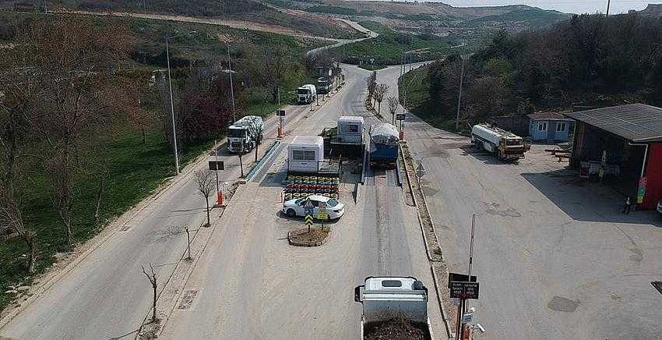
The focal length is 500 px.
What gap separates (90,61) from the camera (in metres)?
26.6

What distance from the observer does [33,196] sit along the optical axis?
27.6 m

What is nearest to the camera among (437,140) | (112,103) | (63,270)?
(63,270)

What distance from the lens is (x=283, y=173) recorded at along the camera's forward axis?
96.1 ft

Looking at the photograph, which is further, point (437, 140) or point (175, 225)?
point (437, 140)

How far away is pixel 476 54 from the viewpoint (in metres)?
63.2

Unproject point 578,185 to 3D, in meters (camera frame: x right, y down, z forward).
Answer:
(13.47, 0.83, 27.45)

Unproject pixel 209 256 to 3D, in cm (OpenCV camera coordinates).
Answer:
(-444, 314, 1838)

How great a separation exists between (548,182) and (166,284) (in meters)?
21.1

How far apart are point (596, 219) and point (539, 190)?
14.3ft

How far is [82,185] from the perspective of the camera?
29344 millimetres

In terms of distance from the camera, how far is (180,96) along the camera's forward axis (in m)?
37.3

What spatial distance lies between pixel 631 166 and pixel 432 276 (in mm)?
18803

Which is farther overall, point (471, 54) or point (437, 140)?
point (471, 54)

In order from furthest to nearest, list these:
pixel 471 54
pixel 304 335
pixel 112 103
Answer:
1. pixel 471 54
2. pixel 112 103
3. pixel 304 335

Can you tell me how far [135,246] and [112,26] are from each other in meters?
15.5

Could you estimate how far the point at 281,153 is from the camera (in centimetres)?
3412

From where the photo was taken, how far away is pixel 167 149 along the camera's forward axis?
36781 millimetres

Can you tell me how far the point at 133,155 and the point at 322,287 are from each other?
24.6m

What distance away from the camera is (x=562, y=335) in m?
13.6

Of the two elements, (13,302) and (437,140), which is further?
(437,140)

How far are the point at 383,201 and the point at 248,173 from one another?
8943mm

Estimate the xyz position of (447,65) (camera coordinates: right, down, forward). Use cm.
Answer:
(1285, -1147, 5559)
